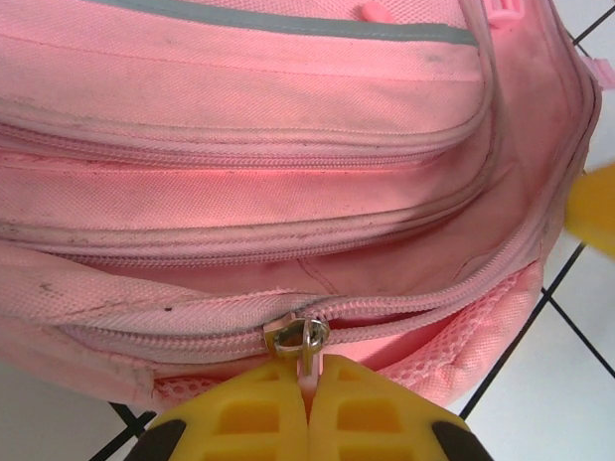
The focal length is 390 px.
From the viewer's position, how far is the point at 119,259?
0.10 m

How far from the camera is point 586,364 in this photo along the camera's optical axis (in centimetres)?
22.0

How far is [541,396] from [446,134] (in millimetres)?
150

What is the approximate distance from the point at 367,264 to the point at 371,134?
4.8 centimetres

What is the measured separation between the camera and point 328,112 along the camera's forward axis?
5.49 inches

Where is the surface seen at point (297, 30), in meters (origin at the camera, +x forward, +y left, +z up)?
(0.149, 0.004, 0.076)

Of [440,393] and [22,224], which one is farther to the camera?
[440,393]

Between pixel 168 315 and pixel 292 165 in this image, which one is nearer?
pixel 168 315

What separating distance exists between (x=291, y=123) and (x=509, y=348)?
16.7cm

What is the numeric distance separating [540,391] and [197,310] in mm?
202

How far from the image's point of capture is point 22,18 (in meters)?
0.11

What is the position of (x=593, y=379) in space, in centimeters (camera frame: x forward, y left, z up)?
(21.9, -16.0, -8.3)

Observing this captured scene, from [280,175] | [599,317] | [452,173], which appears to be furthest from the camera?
[599,317]

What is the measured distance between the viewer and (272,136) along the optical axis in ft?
0.42

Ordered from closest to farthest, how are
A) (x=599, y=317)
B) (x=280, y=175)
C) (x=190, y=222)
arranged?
(x=190, y=222) → (x=280, y=175) → (x=599, y=317)

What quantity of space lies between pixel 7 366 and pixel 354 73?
16.7 cm

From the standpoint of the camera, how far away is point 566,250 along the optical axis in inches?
9.56

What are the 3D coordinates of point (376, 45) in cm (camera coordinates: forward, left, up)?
(15.8, -2.8, 7.5)

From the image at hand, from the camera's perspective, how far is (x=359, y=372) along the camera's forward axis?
82 millimetres

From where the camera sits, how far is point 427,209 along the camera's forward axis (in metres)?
0.14

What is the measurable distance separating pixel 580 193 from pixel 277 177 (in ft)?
0.30

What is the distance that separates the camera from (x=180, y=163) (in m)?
0.12

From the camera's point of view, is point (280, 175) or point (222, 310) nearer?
point (222, 310)
